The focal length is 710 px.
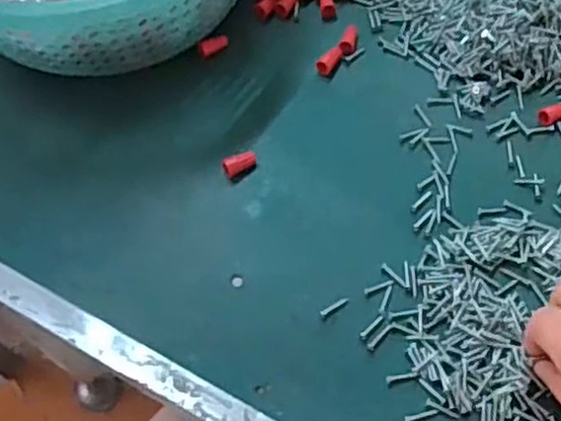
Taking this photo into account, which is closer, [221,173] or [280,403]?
[280,403]

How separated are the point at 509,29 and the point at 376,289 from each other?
0.734 ft

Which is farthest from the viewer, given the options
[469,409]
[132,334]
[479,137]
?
[479,137]

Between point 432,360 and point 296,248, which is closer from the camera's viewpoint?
point 432,360

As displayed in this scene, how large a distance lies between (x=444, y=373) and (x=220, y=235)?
170 mm

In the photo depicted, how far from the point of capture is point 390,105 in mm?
513

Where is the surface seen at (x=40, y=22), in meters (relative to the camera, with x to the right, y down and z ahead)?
(-0.152, -0.119, 0.474)

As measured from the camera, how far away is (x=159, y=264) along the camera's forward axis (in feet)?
1.536

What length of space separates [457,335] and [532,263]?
0.072 meters

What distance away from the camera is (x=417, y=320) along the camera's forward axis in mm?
430

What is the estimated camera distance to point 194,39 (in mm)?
526

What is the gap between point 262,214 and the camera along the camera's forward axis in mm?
480

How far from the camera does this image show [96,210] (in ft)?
1.618

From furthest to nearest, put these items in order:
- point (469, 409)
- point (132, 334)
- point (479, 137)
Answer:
point (479, 137) > point (132, 334) > point (469, 409)

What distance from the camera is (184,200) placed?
491 mm

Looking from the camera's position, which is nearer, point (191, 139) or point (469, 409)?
point (469, 409)

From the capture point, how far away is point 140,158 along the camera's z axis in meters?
0.509

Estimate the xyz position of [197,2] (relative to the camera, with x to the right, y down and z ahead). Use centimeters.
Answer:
(-5.6, -14.1, 49.6)

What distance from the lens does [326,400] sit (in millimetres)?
414

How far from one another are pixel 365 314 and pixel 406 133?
0.139 meters

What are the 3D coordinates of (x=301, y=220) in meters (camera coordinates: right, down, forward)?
(0.014, 0.007, 0.475)

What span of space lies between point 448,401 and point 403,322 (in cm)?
5.5

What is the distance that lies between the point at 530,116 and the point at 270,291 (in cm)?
22.8
